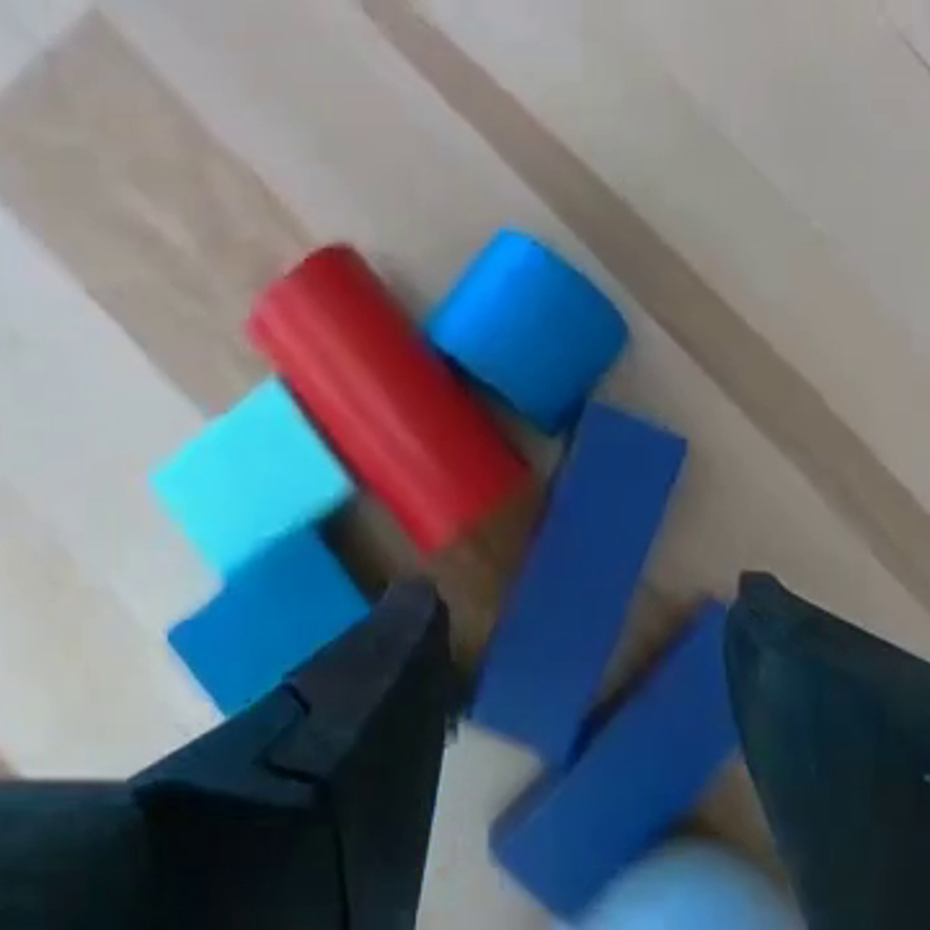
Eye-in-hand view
1. Someone directly behind the camera, looking where it looks, wants to face the teal cube located at (249, 486). Should they turn left or right?
left
2. Looking through the camera, which side of the red cylinder located at (414, 437) does the teal cube located at (249, 486) not sit on, left or right?
right
3. If detections are sorted by top-left-origin y in ascending order, which comes first, the blue half-round block located at (530, 331) or the teal cube located at (249, 486)?
the blue half-round block
